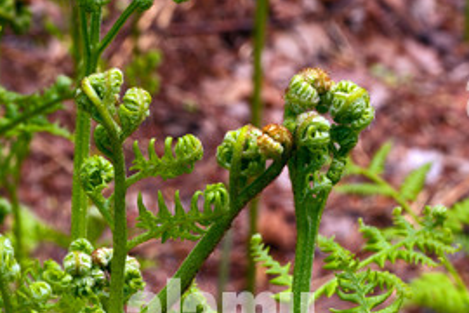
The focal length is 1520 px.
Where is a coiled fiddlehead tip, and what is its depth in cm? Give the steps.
Pixel: (254, 148)
Edge pixels: (217, 157), (290, 138)
Span in the image = √((290 - 217)² + (157 - 138)²) = 75 px
Actual span ≈ 2.6 cm
Depth = focal length × actual span / span in the image = 1520 × 2.6 / 75 = 52.7 cm
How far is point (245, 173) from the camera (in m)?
0.53
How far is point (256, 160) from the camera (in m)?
0.53
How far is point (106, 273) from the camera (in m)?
0.55
